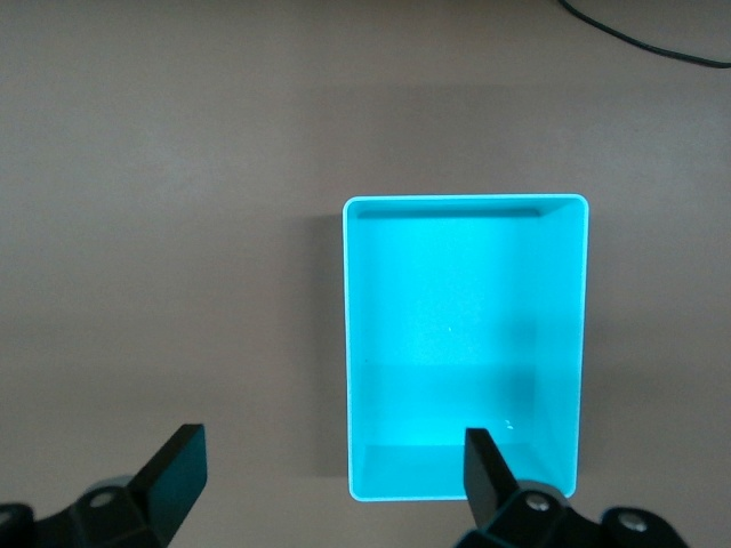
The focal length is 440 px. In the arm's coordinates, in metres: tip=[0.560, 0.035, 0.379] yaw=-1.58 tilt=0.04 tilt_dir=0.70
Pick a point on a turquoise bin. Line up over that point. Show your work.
Turquoise bin: pixel (465, 285)
Spot straight below the gripper: (364, 297)
Gap right in the image: about 0.124 m
Gap up in the image: about 0.012 m
Image right, in the arm's axes = (cos(yaw), sin(yaw)) = (cos(-1.58), sin(-1.58)) = (-0.009, -1.000)
Image up, in the arm's axes = (-sin(yaw), cos(yaw)) = (1.000, -0.009)
Move = gap right * image right + gap up * image up = 0.124 * (-0.009, -1.000) + 0.012 * (1.000, -0.009) = (0.011, -0.124) m
Target = tip + move = (0.560, 0.035) + (0.011, -0.124) = (0.571, -0.089) m
Distance to move = sqrt(0.011^2 + (-0.124)^2) = 0.124 m
Lined up already (within 0.02 m)? 0.124 >= 0.02, so no
